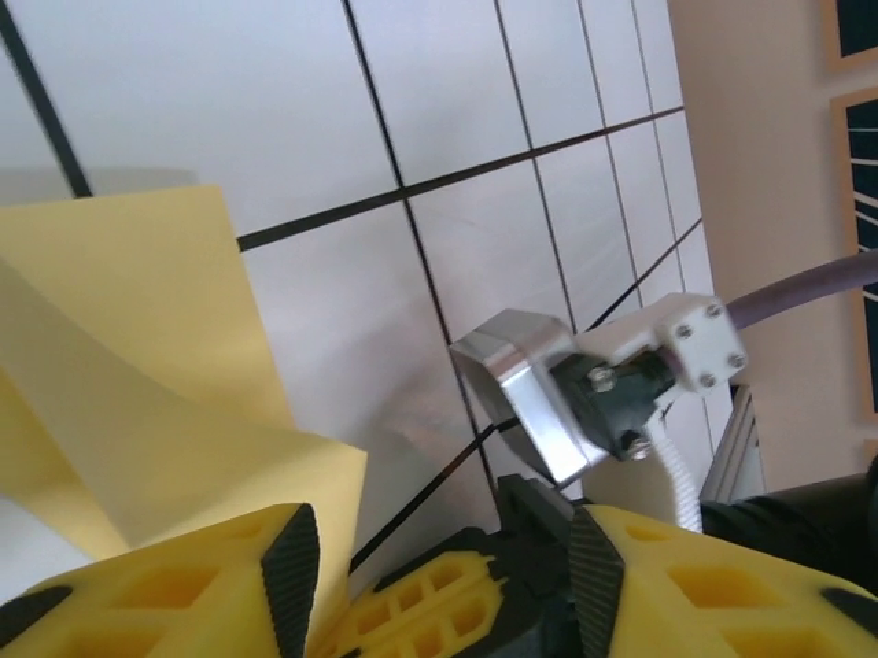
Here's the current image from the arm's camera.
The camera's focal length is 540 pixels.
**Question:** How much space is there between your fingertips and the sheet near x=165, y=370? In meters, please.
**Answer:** It measures 0.076 m.

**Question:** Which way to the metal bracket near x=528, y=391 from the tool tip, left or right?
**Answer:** It's right for the metal bracket near x=528, y=391.

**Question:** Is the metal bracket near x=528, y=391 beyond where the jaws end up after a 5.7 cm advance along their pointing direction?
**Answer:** No.

